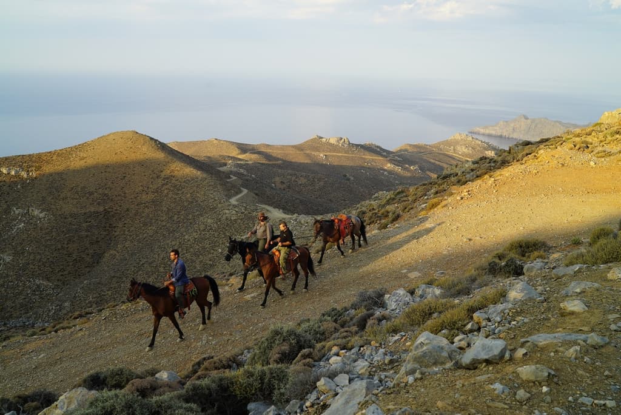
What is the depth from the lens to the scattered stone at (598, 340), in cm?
487.5
